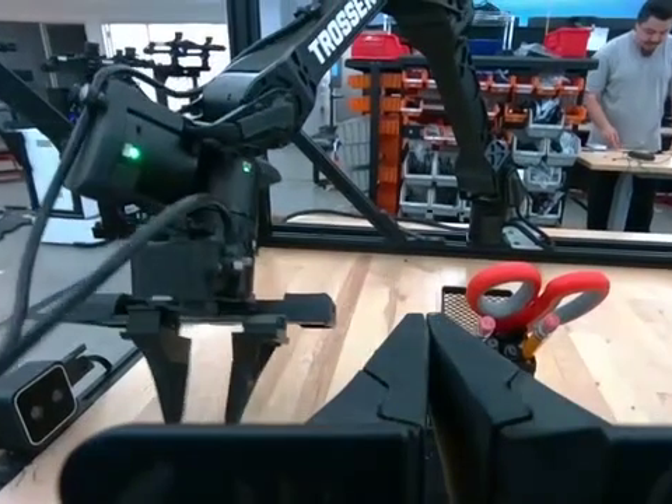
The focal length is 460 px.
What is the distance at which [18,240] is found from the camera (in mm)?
3143

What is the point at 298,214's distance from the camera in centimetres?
85.8

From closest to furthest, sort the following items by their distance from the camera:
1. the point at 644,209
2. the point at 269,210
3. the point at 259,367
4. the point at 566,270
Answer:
the point at 259,367 → the point at 566,270 → the point at 269,210 → the point at 644,209

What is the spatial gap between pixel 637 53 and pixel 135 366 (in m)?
2.43

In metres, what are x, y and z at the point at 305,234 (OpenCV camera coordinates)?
(-0.046, -0.028, 0.726)

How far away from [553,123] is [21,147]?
2.98 m

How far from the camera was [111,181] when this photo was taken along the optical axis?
0.28 m

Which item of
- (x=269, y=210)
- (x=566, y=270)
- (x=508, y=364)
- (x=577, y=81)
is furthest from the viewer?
(x=577, y=81)

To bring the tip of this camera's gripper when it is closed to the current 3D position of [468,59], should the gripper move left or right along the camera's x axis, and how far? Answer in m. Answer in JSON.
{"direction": "right", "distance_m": 0.136}

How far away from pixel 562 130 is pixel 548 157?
0.420 feet

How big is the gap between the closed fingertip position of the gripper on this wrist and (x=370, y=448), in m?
0.08

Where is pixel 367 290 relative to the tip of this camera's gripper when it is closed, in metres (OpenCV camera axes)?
(0.020, 0.029, 0.459)

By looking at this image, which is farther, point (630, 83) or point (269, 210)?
point (630, 83)

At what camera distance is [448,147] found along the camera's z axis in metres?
2.12

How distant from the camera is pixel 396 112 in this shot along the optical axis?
7.591 feet

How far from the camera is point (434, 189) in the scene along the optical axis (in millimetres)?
2173

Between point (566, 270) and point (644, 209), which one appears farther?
point (644, 209)

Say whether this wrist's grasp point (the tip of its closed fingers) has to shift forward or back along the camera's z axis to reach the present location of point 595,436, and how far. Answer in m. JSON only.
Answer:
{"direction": "back", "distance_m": 0.075}

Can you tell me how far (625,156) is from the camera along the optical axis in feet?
6.71

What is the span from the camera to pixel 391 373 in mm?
72

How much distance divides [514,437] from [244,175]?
1.018ft

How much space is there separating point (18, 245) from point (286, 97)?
10.903 feet

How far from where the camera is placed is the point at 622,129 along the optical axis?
209.0 cm

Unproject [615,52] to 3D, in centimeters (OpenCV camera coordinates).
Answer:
(131.3, -94.0, 200.5)

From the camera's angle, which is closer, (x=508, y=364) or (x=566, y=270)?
(x=508, y=364)

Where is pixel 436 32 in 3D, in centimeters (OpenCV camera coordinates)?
(10.9, -23.7, 48.1)

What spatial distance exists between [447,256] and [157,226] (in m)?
0.47
